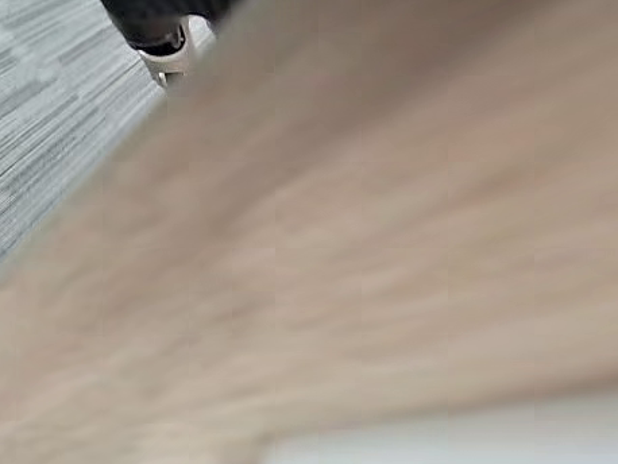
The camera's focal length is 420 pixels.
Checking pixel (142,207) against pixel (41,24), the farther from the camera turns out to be pixel (41,24).
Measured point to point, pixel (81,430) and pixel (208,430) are 0.03 m apart.
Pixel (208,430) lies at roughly 0.06 m from the camera.
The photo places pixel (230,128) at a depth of 0.05 m.
